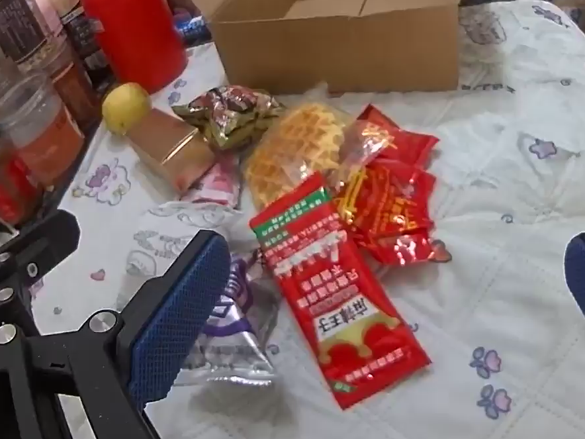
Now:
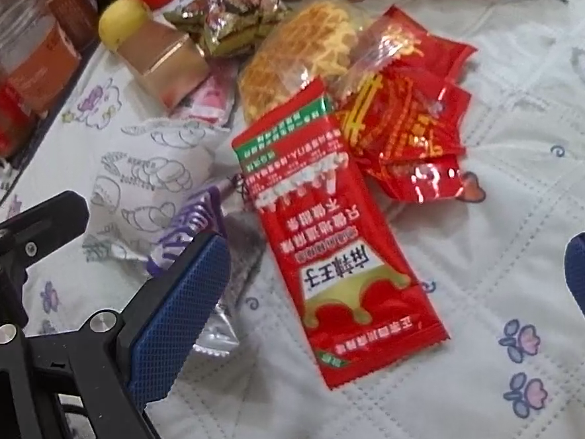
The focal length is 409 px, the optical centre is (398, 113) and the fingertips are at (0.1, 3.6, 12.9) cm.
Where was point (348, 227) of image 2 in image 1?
[349, 285]
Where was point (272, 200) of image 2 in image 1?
[289, 268]
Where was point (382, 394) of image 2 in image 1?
[384, 409]
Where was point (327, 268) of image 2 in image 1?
[336, 317]
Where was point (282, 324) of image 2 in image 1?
[300, 364]
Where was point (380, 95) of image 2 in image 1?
[365, 184]
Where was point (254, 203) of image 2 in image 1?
[273, 271]
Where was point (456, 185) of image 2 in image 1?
[428, 250]
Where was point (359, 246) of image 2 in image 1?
[359, 299]
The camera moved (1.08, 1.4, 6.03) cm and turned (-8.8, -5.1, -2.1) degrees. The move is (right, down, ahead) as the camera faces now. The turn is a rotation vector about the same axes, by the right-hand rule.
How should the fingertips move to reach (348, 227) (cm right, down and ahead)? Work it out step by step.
Match in image 1: (349, 285)
Lens distortion: too large to triangulate
Estimated depth ≈ 16.6 cm
Right of the camera ≈ -2.1 cm
Down from the camera ≈ 4.8 cm
From the fingertips = (right, down, depth) - fingertips = (-2.1, 4.8, 16.6) - (0.1, 3.6, 12.9) = (-2.2, 1.2, 3.7) cm
Would closing now pinch that exact spot? no
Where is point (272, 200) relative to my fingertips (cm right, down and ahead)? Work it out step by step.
Match in image 1: (289, 268)
Lens distortion: too large to triangulate
Estimated depth ≈ 17.8 cm
Right of the camera ≈ -5.7 cm
Down from the camera ≈ 4.0 cm
From the fingertips = (right, down, depth) - fingertips = (-5.7, 4.0, 17.8) - (0.1, 3.6, 12.9) = (-5.8, 0.4, 4.9) cm
Would closing now pinch that exact spot? no
